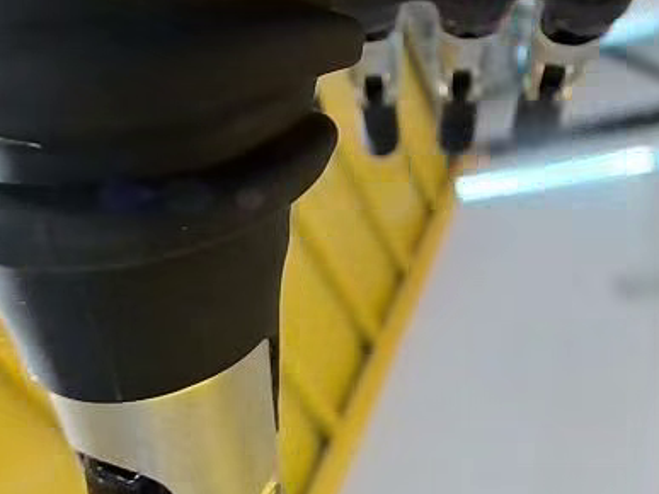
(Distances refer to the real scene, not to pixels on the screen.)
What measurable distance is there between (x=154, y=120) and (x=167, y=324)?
31 mm

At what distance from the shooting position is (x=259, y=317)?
0.082 meters

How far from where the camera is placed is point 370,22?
0.113 m

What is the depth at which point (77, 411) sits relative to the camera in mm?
82

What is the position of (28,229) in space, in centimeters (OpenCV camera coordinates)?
(-3.2, -0.2, 6.0)

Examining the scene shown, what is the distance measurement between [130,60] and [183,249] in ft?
0.073

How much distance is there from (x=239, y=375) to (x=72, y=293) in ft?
0.093

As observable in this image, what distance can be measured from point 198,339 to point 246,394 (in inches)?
0.65

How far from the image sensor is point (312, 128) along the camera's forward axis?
71 millimetres

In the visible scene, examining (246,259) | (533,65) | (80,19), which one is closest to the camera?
(80,19)

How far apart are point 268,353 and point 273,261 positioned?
0.019 meters

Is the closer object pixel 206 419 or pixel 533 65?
pixel 206 419

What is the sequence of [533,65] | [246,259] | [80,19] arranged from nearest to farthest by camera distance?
[80,19], [246,259], [533,65]

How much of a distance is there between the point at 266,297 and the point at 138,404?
0.023 meters

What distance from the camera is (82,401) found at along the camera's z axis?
8.1 cm

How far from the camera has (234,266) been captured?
0.072m

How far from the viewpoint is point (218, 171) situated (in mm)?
62

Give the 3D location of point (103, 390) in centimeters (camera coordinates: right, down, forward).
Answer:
(-3.1, 2.0, 7.9)

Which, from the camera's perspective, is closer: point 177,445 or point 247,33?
point 247,33

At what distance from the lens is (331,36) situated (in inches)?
2.53

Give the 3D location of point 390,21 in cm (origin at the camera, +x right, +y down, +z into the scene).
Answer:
(1.4, -5.2, 11.4)

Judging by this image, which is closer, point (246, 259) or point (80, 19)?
point (80, 19)

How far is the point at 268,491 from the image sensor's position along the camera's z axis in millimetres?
105
